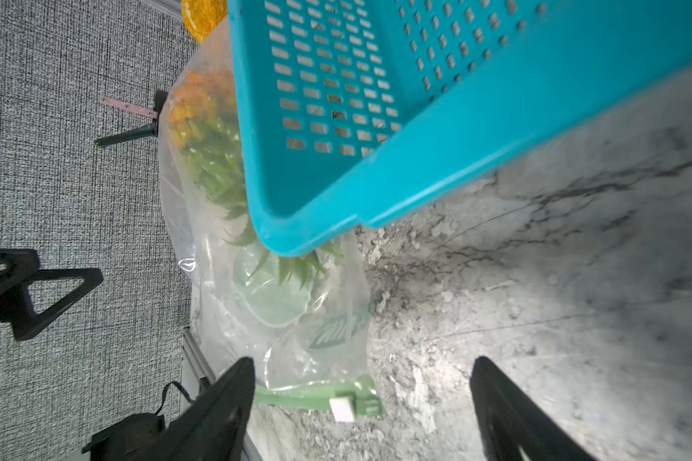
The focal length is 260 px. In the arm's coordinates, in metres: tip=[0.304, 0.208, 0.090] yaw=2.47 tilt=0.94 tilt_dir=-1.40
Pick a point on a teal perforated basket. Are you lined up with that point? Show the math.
Teal perforated basket: at (392, 96)
Where the gripper would land if lowered straight down: (464, 332)
Gap right in the image ≈ -0.027 m
Gap up in the image ≈ 0.134 m
Image right, in the arm's axes = (cos(yaw), sin(yaw)) = (cos(2.47), sin(2.47)) = (-0.783, 0.622)
Image up, in the arm's axes = (-sin(yaw), cos(yaw)) = (-0.622, -0.783)
Move = gap right × image right + gap up × image up = -0.027 × (-0.783, 0.622) + 0.134 × (-0.622, -0.783) = (-0.062, -0.122) m
New position = tip + move = (0.304, 0.208) + (-0.062, -0.122) = (0.242, 0.086) m
Distance to move = √((-0.062)² + (-0.122)²) = 0.137 m
Lined up (within 0.02 m)? 0.137 ≥ 0.02, so no
